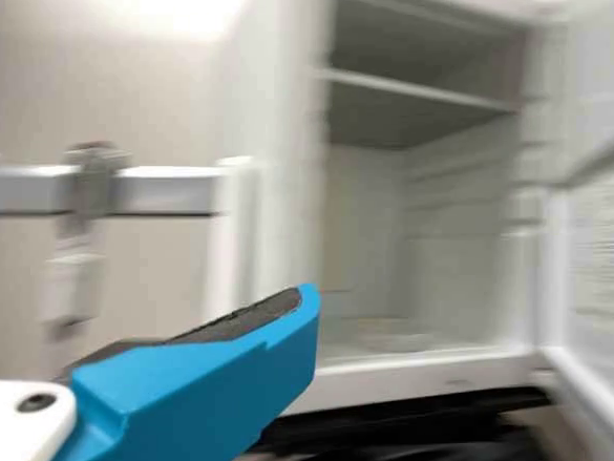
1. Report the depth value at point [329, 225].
0.706 meters
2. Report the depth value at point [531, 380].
0.503 meters
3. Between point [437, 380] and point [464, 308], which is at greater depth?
Point [464, 308]
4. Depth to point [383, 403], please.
0.419 meters
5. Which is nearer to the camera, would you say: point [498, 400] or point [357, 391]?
Point [357, 391]
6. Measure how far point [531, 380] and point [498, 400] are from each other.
0.049 meters
